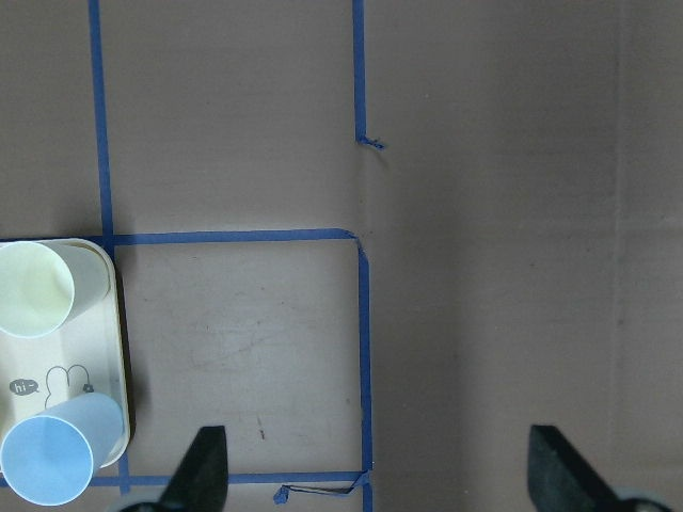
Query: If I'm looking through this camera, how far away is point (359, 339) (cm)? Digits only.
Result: 47.7
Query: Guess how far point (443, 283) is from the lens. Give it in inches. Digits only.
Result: 18.6
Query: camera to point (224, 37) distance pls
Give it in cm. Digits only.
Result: 45.2
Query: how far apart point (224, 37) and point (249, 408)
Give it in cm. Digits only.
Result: 35.0
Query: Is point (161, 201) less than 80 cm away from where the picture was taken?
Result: Yes.
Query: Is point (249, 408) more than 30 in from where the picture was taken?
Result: No.
